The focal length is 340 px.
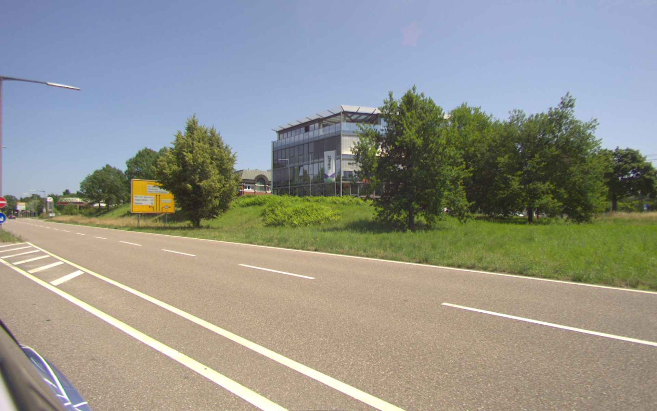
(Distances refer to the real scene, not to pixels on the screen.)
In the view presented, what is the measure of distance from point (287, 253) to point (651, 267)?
1010 cm

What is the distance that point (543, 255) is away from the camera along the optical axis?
10411 millimetres

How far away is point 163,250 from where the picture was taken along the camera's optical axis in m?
14.0

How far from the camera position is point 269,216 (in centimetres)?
3463

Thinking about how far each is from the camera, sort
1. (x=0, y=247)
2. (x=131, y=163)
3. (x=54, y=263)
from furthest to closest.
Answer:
(x=131, y=163)
(x=0, y=247)
(x=54, y=263)

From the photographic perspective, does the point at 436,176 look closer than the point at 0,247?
No

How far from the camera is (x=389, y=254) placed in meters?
11.0

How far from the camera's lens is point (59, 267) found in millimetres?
9922

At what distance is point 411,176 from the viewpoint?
22681 mm

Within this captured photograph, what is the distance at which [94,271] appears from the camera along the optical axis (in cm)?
926

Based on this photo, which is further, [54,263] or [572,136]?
[572,136]

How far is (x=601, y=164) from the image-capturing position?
86.6 ft

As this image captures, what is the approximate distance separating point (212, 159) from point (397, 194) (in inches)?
656

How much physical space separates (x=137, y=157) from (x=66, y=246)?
48.0 m

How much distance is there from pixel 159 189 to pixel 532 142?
35.1m

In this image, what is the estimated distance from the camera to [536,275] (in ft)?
24.1

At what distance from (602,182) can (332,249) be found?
86.2ft

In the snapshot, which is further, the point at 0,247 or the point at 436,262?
the point at 0,247

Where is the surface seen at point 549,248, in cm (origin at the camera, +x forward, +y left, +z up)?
(1113, -735, -140)

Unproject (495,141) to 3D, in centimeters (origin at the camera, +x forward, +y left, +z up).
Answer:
(3261, -1641, 586)

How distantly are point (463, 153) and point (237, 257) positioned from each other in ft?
51.7

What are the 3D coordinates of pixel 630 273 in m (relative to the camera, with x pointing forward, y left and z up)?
(7.24, -6.51, -1.42)

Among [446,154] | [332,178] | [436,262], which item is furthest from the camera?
[332,178]
